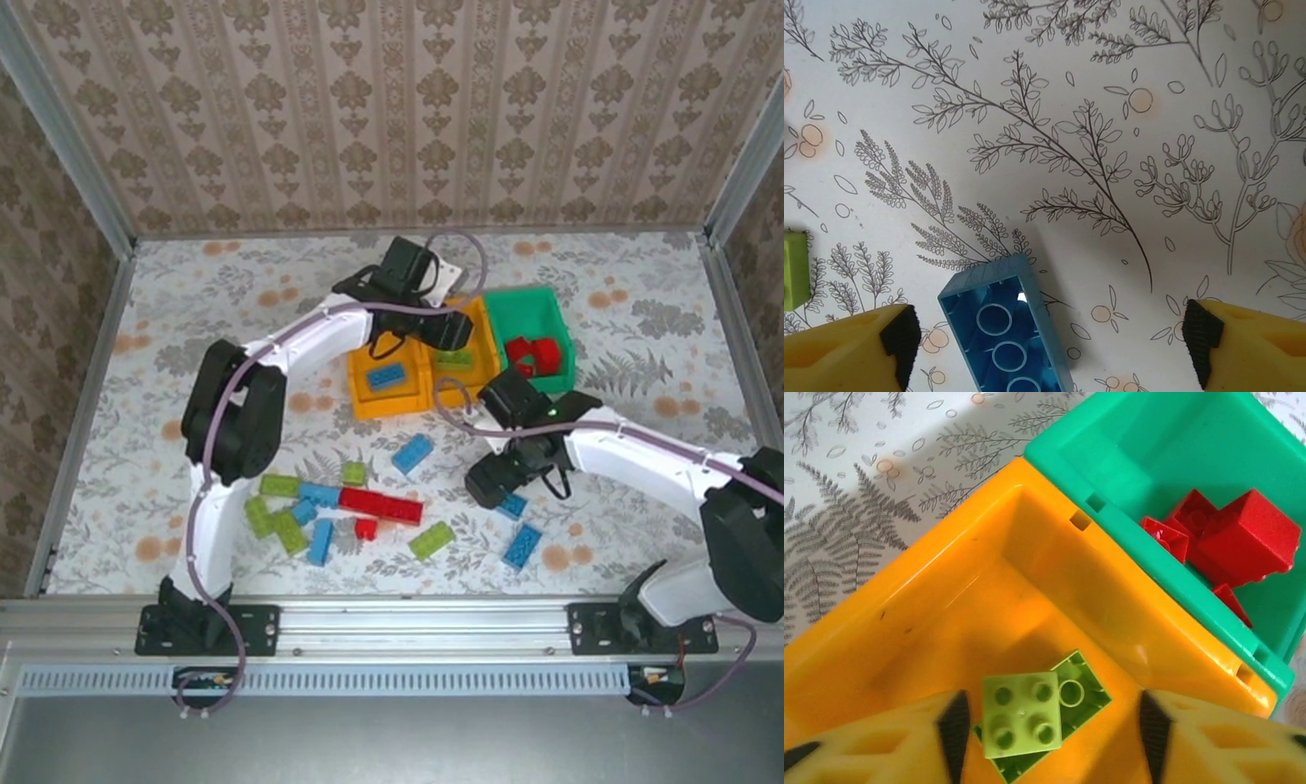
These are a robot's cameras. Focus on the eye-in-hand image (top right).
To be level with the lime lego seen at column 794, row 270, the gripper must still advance 4 centimetres.
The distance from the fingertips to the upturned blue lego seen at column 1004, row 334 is 4 centimetres.
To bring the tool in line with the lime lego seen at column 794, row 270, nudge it left.
